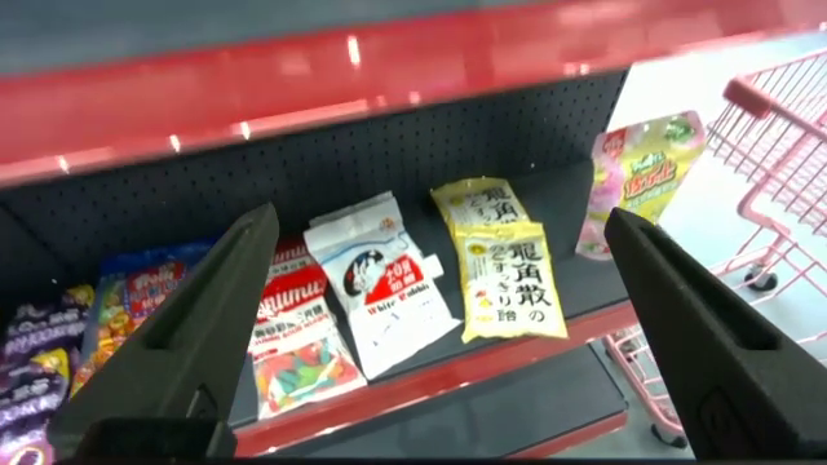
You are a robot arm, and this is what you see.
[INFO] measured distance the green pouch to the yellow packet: 21.9 cm
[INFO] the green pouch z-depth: 53.6 cm
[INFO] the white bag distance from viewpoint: 54.2 cm
